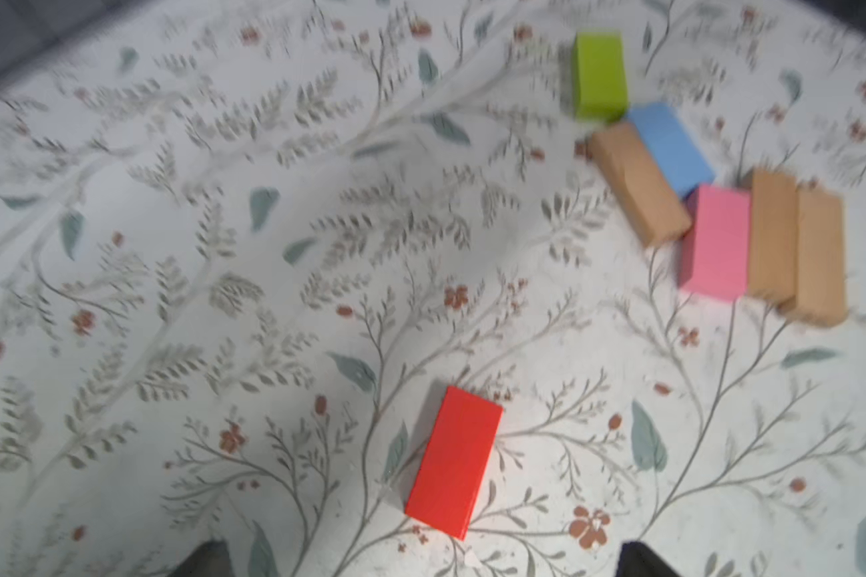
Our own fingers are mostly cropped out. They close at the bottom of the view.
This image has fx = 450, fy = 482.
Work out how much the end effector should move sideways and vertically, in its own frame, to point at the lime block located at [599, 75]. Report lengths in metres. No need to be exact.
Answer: 0.12 m right; 0.08 m up.
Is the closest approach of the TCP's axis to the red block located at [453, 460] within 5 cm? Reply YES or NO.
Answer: NO.
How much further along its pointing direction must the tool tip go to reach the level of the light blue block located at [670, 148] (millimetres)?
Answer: 220 mm.
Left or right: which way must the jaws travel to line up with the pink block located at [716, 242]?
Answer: Right.
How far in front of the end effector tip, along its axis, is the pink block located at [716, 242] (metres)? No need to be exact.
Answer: 0.17 m.
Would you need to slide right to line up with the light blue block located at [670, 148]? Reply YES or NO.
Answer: YES.
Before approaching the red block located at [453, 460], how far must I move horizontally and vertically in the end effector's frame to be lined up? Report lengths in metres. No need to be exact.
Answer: 0.02 m right; 0.07 m down.
